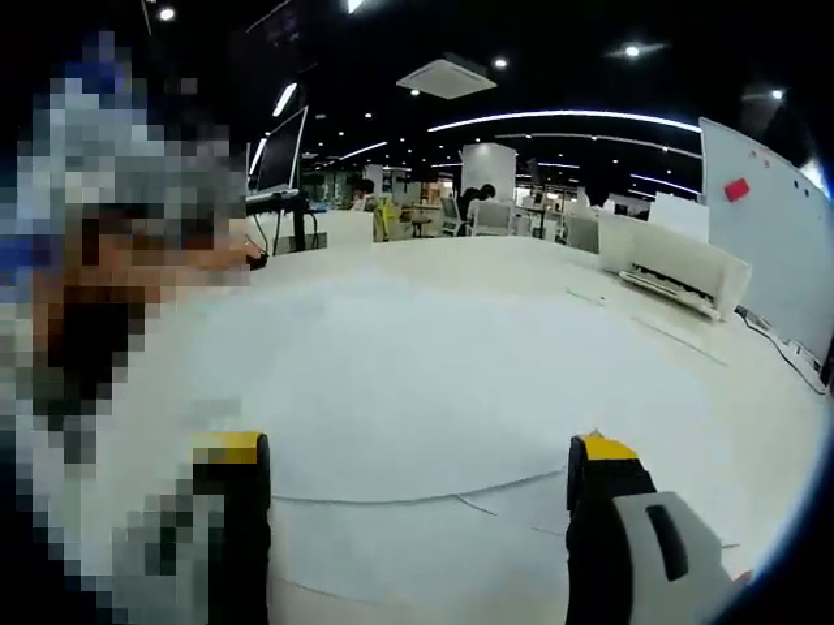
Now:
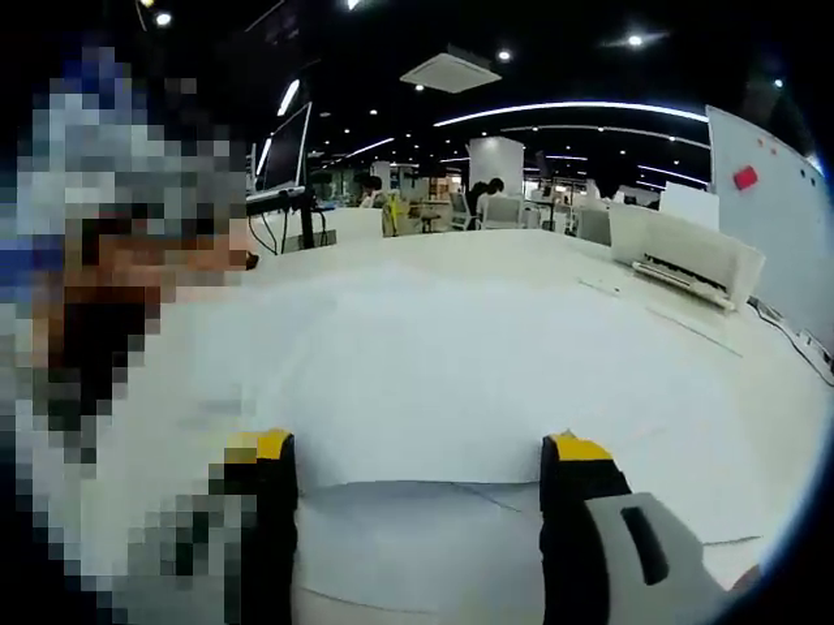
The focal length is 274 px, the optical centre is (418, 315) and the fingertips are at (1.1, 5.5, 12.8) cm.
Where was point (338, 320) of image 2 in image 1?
[329, 325]
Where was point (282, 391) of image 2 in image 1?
[271, 394]
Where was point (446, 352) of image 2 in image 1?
[434, 359]
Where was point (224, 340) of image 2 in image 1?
[218, 342]
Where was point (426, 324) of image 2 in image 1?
[416, 332]
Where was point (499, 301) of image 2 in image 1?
[486, 310]
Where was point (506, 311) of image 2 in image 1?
[492, 321]
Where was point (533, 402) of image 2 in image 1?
[523, 411]
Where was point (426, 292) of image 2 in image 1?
[416, 300]
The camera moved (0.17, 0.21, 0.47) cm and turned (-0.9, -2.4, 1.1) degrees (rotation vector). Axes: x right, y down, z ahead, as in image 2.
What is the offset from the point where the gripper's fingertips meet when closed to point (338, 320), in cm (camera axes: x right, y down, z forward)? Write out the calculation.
Same point in image 1: (329, 325)
Lens distortion: small
With the camera's turn undone = (329, 325) rotated by (0.9, 2.4, -1.1) degrees = (342, 322)
Parallax in x = 342 - 338 = 4 px, too small to triangulate
Depth: about 23.7 cm
Right of the camera: about -7.2 cm
Down from the camera: about 0.5 cm
From the fingertips = (right, down, depth) - fingertips = (-7.2, 0.5, 23.7) - (1.1, 5.5, 12.8) = (-8.3, -5.0, 10.9) cm
Between the fingers? no
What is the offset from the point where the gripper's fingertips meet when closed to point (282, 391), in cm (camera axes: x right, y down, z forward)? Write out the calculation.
Same point in image 1: (271, 394)
Lens distortion: too large to triangulate
Depth: about 14.9 cm
Right of the camera: about -8.4 cm
Down from the camera: about 4.6 cm
From the fingertips = (right, down, depth) - fingertips = (-8.4, 4.6, 14.9) - (1.1, 5.5, 12.8) = (-9.5, -0.9, 2.1) cm
Between the fingers? no
